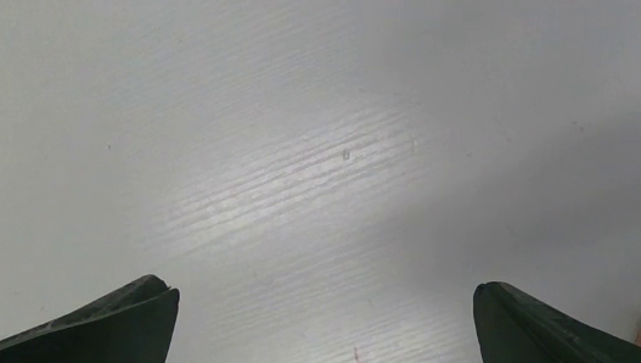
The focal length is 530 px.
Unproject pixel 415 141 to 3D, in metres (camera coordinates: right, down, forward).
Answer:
(0.050, -0.020, 0.278)

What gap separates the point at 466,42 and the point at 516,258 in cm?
11.4

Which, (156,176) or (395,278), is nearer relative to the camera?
(395,278)

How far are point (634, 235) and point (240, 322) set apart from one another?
21.7cm

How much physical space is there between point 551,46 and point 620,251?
0.353 ft

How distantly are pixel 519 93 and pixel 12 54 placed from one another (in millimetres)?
301

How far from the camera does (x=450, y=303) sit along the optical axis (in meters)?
0.277

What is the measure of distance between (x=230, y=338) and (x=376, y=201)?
0.392 ft

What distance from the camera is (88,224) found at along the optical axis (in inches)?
12.84

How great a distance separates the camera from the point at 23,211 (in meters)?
0.337

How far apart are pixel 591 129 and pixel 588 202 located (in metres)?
0.036

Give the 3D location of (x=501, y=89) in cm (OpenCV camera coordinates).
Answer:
(9.2, -4.6, 26.7)

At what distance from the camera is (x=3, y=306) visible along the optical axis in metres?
0.344

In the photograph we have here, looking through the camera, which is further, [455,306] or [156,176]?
[156,176]

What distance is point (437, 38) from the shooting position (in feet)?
0.898

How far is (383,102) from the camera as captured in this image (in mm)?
281

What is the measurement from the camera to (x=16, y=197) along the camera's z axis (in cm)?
33.7

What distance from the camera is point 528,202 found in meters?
0.266

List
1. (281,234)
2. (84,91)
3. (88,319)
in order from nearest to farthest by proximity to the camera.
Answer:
1. (88,319)
2. (281,234)
3. (84,91)

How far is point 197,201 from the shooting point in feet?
1.011

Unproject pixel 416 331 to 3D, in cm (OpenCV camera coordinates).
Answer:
(5.3, 8.3, 28.2)

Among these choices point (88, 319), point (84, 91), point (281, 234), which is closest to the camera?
point (88, 319)

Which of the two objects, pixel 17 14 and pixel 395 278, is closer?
pixel 395 278
